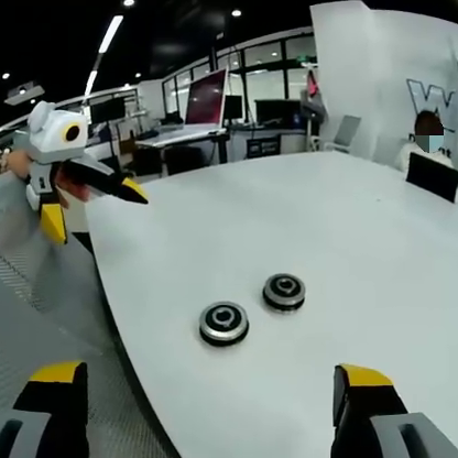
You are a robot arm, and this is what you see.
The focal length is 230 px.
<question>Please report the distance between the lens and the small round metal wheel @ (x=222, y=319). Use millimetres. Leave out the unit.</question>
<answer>197</answer>
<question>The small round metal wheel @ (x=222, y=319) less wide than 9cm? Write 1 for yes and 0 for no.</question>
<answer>1</answer>
